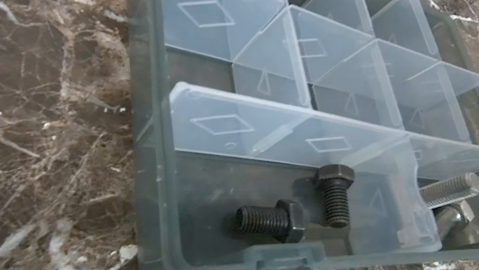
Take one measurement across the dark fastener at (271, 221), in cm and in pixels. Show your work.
Actual size ≈ 3.8 cm
Edge pixels: (235, 221), (306, 221)
Size in the image = 306 − 235 = 71 px
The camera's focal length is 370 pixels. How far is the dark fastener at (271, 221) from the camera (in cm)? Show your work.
Depth = focal length × actual size ÷ size in the image = 370 × 3.8 ÷ 71 = 19.8 cm
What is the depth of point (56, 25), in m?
0.198
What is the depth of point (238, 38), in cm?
22.6
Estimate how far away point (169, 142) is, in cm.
14.7
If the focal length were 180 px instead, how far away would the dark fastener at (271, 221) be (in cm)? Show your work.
Depth = focal length × actual size ÷ size in the image = 180 × 3.8 ÷ 71 = 9.6 cm
